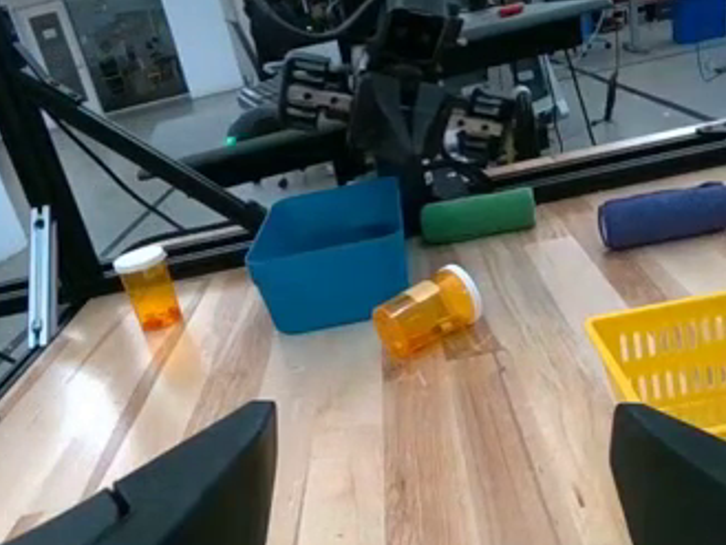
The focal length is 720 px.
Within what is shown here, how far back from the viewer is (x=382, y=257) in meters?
0.555

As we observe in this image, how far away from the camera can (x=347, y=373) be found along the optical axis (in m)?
0.499

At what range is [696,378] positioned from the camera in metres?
0.371

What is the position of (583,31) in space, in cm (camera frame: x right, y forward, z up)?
(38.4, 125.1, 41.6)

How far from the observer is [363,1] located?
23.48 inches

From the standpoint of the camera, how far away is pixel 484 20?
126.8 centimetres

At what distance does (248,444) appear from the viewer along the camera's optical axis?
0.288 ft

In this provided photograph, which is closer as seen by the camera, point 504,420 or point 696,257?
point 504,420

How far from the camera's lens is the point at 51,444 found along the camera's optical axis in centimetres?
49.8

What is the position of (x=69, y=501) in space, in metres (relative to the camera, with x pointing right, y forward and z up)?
(-0.177, 0.425, -0.138)

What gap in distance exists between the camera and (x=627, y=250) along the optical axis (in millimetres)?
589

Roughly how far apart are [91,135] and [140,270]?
0.198m

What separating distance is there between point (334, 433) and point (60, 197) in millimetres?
474

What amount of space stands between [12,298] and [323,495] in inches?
21.80

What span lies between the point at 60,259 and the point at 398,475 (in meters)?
0.525

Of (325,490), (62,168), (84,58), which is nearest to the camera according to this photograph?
(325,490)

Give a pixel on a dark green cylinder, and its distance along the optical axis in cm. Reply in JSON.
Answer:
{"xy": [477, 215], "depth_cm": 69.4}

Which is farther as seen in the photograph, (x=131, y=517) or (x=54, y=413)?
(x=54, y=413)
